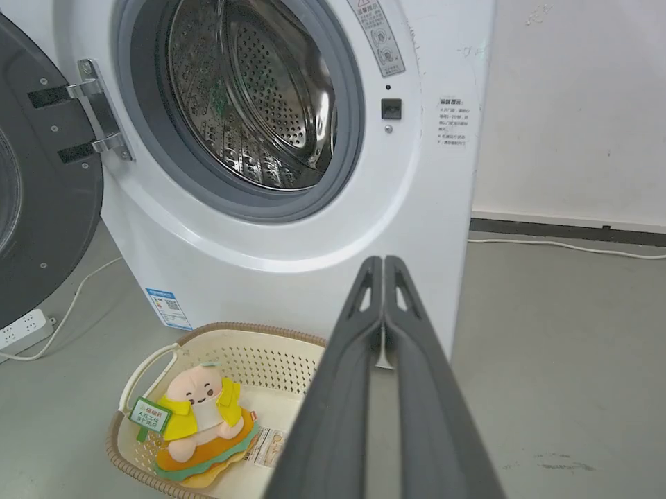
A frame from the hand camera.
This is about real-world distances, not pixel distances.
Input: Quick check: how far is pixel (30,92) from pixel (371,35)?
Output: They're about 413 mm apart.
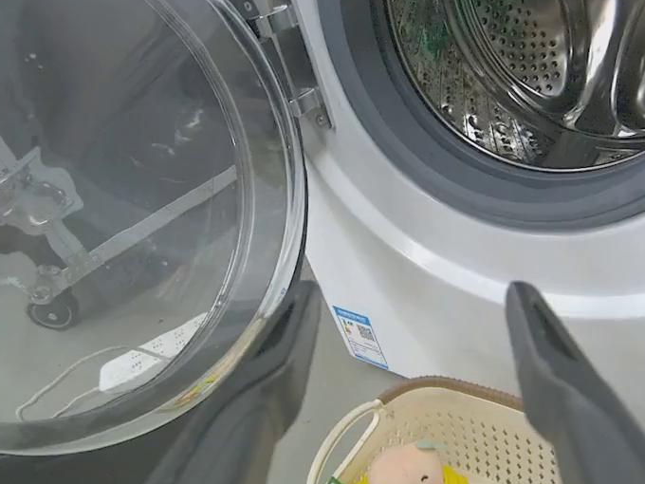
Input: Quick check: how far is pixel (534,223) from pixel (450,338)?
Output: They're about 193 mm apart.
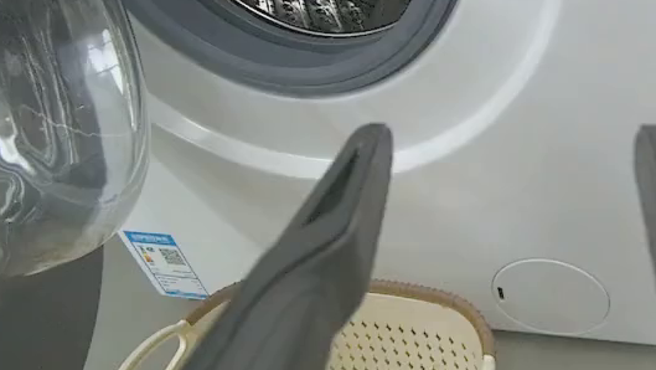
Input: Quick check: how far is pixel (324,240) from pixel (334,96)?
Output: They're about 457 mm apart.
